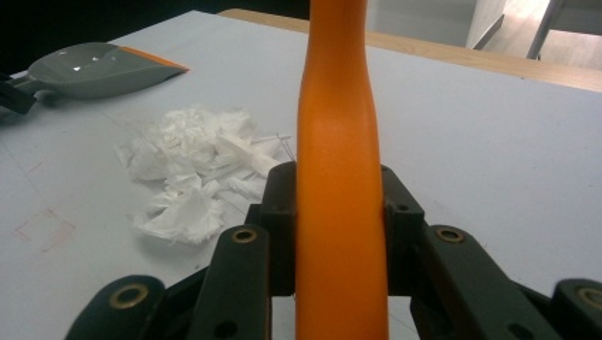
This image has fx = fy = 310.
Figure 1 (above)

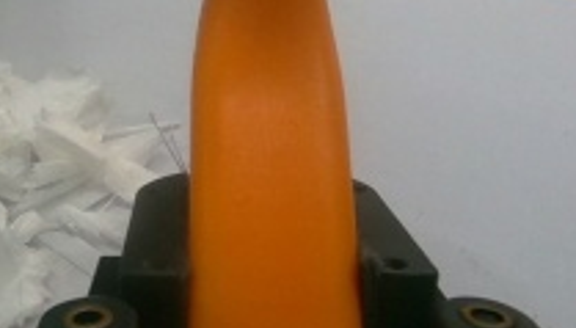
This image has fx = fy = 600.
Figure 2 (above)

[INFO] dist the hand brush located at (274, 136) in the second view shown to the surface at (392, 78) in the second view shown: 23 cm
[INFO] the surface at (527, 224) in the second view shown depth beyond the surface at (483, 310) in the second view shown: 15 cm
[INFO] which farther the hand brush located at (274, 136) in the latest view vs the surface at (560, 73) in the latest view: the surface at (560, 73) in the latest view
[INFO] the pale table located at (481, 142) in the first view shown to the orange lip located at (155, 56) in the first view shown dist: 43 cm
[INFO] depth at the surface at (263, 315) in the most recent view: 8 cm
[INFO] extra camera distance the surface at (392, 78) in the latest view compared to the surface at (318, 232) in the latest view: 22 cm
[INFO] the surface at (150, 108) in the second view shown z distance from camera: 29 cm
